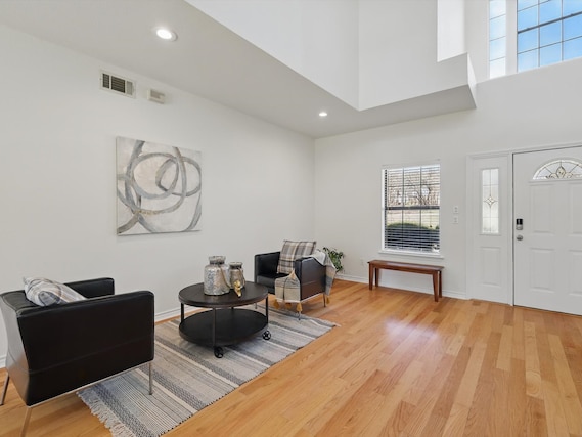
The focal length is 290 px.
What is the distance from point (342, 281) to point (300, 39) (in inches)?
157

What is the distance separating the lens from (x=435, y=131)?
15.5 ft

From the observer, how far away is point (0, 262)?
92.0 inches

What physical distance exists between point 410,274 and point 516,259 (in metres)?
1.40

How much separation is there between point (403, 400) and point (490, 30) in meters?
5.46

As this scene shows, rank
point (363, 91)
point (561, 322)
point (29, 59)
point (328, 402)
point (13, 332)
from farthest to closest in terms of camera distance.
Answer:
point (363, 91) → point (561, 322) → point (29, 59) → point (328, 402) → point (13, 332)

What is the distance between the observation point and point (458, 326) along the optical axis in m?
3.40

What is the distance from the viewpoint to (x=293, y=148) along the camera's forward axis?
5.50 metres

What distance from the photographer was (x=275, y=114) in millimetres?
4572

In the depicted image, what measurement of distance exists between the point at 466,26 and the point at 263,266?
197 inches

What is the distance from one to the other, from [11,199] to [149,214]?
118 cm

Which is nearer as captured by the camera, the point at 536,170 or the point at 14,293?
the point at 14,293

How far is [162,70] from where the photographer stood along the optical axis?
3.14 metres

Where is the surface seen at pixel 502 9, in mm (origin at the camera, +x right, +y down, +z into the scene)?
(3224, -3190, 4648)

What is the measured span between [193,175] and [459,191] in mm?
3871

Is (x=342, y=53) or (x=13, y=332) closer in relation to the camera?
(x=13, y=332)

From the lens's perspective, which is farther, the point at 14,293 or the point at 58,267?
the point at 58,267

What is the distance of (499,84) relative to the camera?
4182 mm

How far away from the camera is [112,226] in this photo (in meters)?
3.01

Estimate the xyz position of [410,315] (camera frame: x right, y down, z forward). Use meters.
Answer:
(1.49, 1.22, 3.76)

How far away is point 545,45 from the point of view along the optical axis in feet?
14.0

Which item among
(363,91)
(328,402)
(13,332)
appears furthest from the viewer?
(363,91)

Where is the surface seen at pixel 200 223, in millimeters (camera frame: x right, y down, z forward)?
(-1209, 68, 3873)
